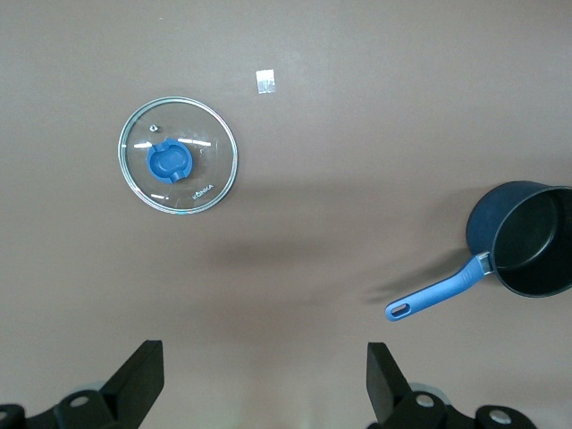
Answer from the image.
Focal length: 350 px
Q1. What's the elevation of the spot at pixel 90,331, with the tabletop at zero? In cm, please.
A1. 0.0

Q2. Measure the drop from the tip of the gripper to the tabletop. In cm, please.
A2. 38.2

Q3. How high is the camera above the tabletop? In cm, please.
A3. 52.4

